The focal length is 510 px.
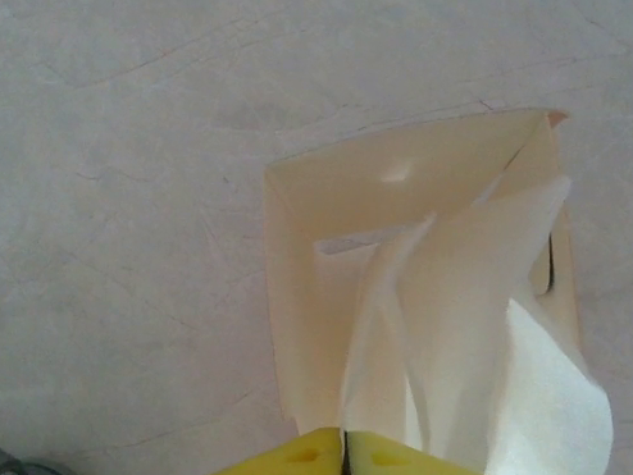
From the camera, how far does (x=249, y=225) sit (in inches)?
7.79

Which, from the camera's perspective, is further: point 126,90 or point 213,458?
point 126,90

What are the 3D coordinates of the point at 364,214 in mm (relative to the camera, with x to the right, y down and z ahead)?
(19, -9, 195)

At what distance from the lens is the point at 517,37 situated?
20.0cm

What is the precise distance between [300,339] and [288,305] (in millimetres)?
14

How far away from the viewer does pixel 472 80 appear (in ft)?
0.653

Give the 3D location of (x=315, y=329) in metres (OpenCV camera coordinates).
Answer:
(0.000, 0.035, 0.189)

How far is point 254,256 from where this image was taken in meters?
0.196

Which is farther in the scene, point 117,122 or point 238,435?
point 117,122

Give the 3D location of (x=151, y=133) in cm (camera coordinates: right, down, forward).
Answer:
(-6.6, -4.1, 20.7)

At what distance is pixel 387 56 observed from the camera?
0.204 metres

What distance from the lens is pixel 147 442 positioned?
18.8 cm

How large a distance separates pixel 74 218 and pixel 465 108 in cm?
16.1

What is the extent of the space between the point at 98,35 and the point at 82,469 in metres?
0.174

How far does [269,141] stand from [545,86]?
11.0cm

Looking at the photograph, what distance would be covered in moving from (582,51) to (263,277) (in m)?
0.154

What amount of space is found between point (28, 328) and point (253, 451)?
0.330ft

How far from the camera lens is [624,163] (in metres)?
0.189

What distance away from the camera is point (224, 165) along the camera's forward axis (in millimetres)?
202

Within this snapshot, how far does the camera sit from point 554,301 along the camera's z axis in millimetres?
181

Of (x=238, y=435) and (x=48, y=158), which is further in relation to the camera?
(x=48, y=158)
